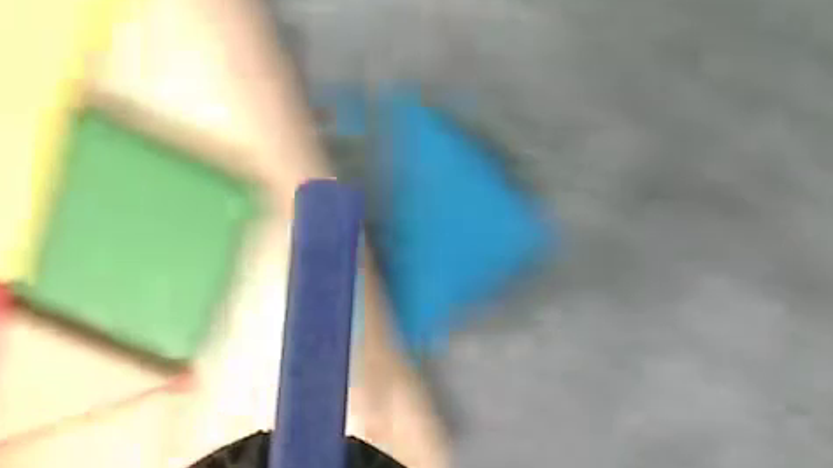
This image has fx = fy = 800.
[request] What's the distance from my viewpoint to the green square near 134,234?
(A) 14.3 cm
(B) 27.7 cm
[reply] A
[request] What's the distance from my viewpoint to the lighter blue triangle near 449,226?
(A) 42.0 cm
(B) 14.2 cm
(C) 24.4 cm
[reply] B
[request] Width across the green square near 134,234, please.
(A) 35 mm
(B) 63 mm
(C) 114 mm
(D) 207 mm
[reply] A
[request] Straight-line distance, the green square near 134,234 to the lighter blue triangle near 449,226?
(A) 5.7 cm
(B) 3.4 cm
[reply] A
